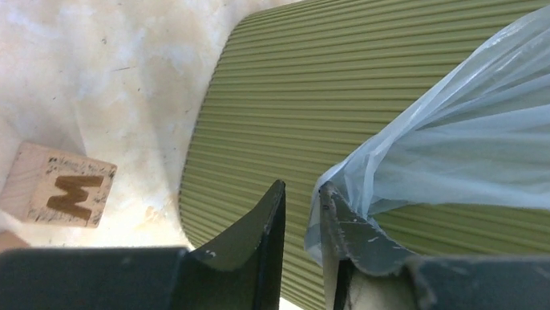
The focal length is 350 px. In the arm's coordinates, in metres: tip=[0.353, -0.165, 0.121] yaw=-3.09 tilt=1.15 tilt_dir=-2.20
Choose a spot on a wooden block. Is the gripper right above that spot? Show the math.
Wooden block: at (58, 185)
Going straight down, the gripper lands at: (303, 189)
Error right in the picture ≈ -0.065 m
Error up in the picture ≈ 0.003 m
Picture right, in the arm's axes = (cos(yaw), sin(yaw)) = (cos(-3.09), sin(-3.09)) = (-0.999, -0.052)
Picture up, in the arm's axes = (-sin(yaw), cos(yaw)) = (0.052, -0.999)
Move = error right × picture right + error up × picture up = -0.065 × (-0.999, -0.052) + 0.003 × (0.052, -0.999) = (0.065, 0.000) m
Target = tip + move = (0.353, -0.165) + (0.065, 0.000) = (0.418, -0.165) m
Length of the move = √(0.065² + 0.000²) = 0.065 m
Lined up (within 0.02 m)? 0.065 ≥ 0.02, so no
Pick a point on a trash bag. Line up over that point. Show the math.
Trash bag: at (515, 136)
Going straight down, the gripper lands at: (303, 189)
Error right in the picture ≈ 0.012 m
Error up in the picture ≈ 0.024 m
Picture right, in the arm's axes = (cos(yaw), sin(yaw)) = (cos(-3.09), sin(-3.09)) = (-0.999, -0.052)
Picture up, in the arm's axes = (-sin(yaw), cos(yaw)) = (0.052, -0.999)
Move = error right × picture right + error up × picture up = 0.012 × (-0.999, -0.052) + 0.024 × (0.052, -0.999) = (-0.011, -0.025) m
Target = tip + move = (0.353, -0.165) + (-0.011, -0.025) = (0.342, -0.190) m
Length of the move = √((-0.011)² + (-0.025)²) = 0.027 m
Lined up before the move (within 0.02 m)? 0.027 ≥ 0.02, so no
